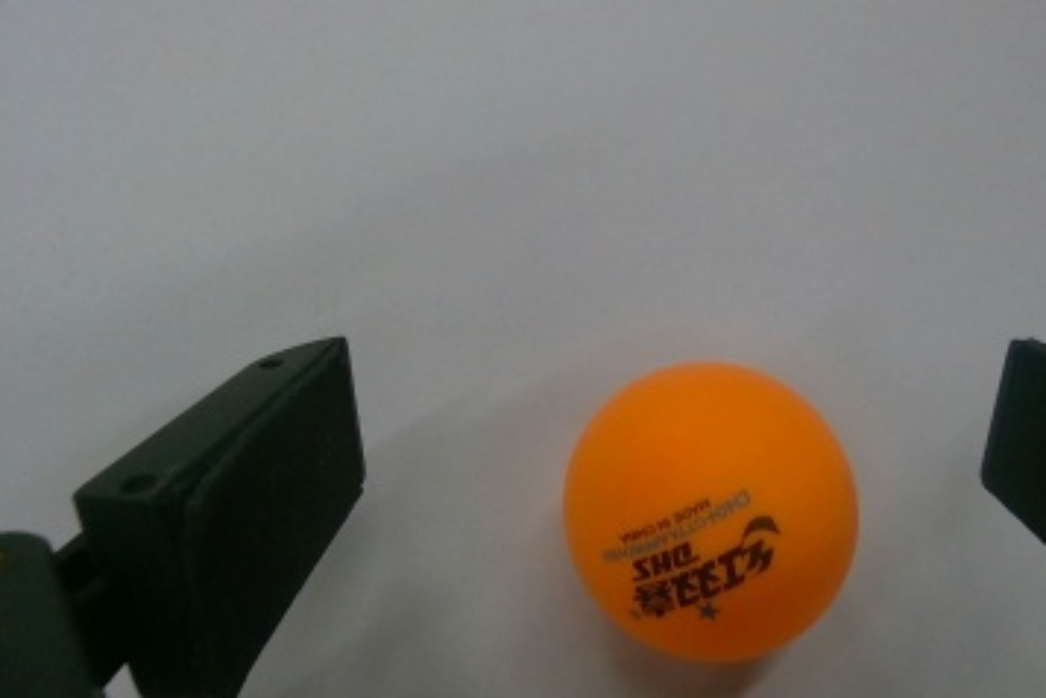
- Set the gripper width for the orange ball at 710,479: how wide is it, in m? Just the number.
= 0.037
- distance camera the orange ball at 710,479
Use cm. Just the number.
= 7.3
